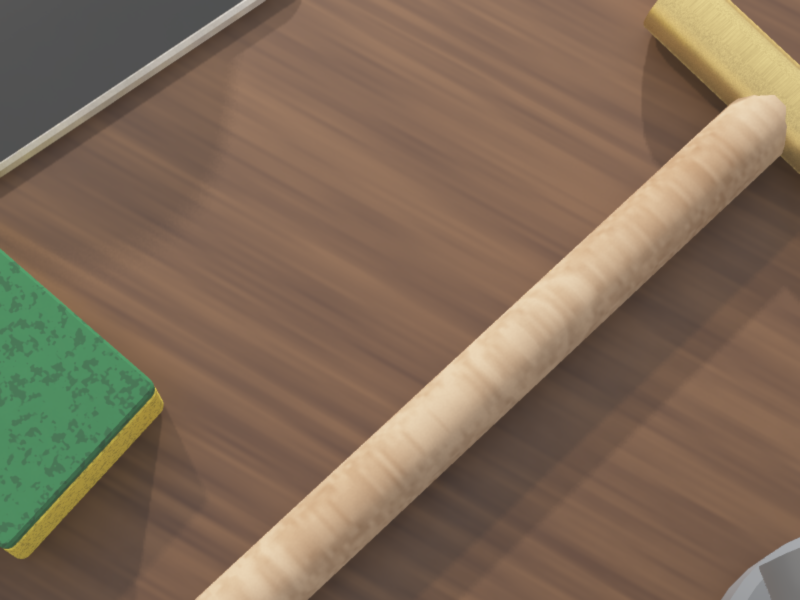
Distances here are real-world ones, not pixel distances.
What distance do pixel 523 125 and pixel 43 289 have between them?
7.02 inches

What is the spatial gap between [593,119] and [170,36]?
15.3 cm

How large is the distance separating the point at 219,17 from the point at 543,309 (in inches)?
6.26

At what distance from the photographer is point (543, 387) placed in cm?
62.9

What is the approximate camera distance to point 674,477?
62.2cm

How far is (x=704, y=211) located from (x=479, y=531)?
0.13 meters

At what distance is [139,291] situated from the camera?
25.08 inches

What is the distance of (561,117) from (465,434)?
126 millimetres

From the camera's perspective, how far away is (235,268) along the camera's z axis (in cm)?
64.0

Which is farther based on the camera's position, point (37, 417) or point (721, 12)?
point (721, 12)

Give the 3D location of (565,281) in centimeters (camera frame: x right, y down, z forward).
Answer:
(5.5, -0.6, 61.4)

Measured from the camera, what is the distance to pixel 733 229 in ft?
2.12

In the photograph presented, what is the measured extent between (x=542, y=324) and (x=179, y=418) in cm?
12.7

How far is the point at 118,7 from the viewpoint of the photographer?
656 mm

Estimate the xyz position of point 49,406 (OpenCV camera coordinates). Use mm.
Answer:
(-113, 34, 594)

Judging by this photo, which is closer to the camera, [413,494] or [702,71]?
[413,494]

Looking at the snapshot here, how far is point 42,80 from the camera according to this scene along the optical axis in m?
0.65

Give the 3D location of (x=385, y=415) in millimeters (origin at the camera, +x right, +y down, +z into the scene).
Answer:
(-5, 39, 626)

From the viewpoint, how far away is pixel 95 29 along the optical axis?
654mm

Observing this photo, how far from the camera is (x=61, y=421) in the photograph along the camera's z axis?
0.59 meters
